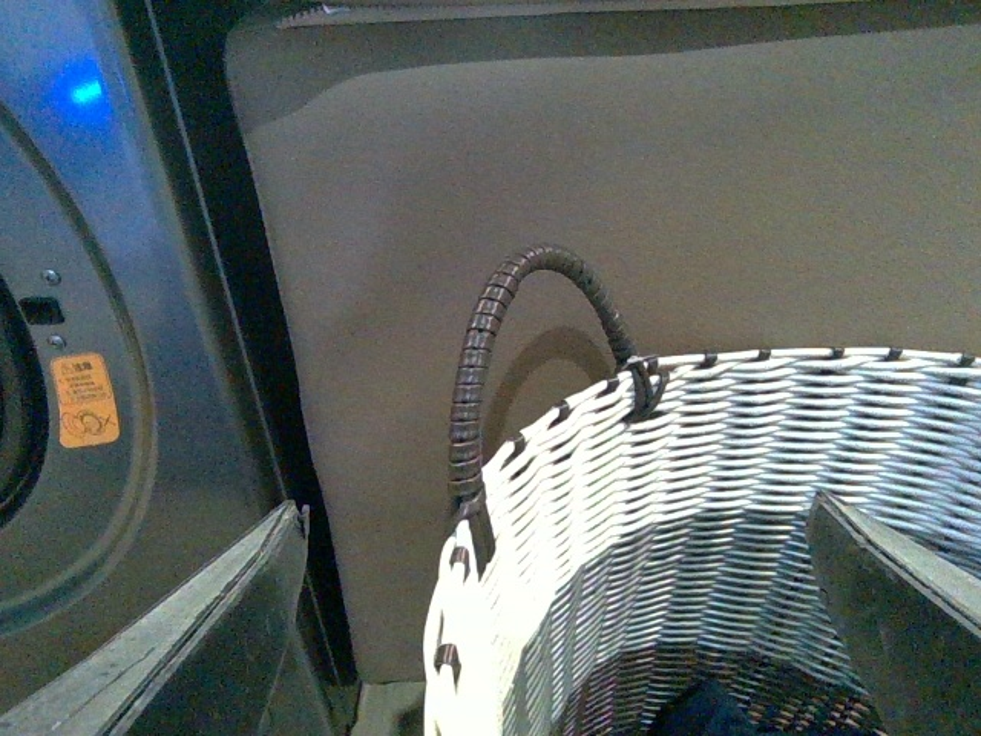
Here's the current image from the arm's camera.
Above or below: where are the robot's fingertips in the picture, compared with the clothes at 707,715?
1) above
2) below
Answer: 1
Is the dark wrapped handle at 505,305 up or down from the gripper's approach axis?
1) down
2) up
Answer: 1
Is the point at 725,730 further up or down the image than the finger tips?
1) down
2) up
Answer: 1
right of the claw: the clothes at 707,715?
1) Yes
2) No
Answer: 1
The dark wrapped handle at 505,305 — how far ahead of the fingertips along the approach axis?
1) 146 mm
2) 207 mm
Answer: 1
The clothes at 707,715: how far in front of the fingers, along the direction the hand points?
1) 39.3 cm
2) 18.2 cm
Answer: 2
